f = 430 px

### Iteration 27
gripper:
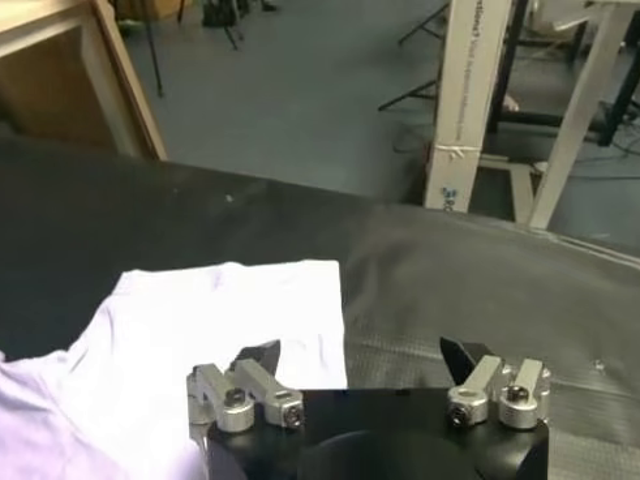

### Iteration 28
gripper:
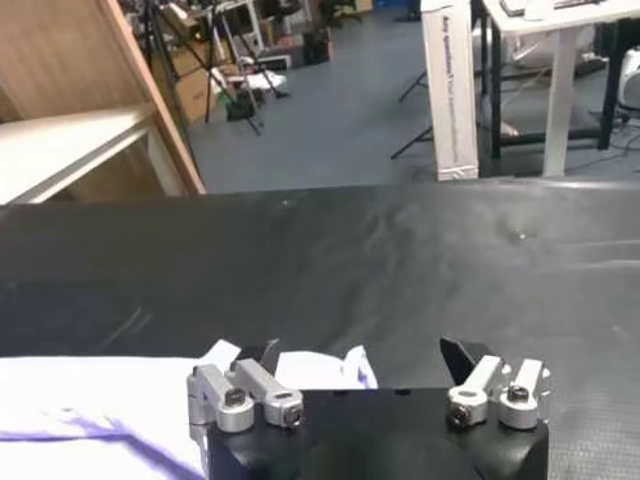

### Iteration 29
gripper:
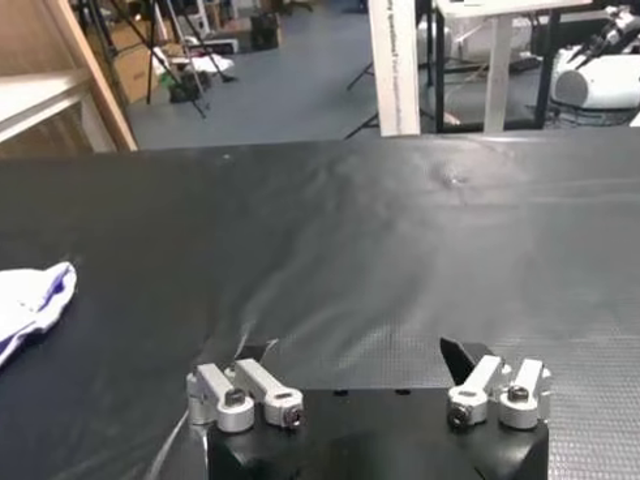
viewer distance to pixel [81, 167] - 60.0 cm
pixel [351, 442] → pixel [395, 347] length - 14.6 cm
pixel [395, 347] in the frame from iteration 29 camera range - 27.6 cm
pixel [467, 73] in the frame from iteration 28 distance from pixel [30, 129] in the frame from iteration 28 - 129.0 cm
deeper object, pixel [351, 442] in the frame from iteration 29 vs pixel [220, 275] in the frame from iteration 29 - pixel [220, 275] in the frame from iteration 29
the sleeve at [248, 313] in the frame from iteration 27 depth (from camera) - 27.4 cm
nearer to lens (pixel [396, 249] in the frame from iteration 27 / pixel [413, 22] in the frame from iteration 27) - pixel [396, 249] in the frame from iteration 27
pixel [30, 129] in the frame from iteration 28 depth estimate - 135.1 cm
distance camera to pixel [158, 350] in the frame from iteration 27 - 25.7 cm
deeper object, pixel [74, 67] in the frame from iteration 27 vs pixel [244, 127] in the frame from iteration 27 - pixel [244, 127] in the frame from iteration 27
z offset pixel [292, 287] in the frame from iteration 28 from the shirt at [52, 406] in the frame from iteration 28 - 7.6 cm
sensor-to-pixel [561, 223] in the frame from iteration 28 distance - 39.9 cm
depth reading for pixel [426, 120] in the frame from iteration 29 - 252.3 cm
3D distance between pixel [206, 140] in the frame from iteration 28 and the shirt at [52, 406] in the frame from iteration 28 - 334.7 cm
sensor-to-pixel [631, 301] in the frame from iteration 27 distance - 26.7 cm
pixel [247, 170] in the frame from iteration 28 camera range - 283.4 cm
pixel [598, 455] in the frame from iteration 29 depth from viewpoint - 20.3 cm
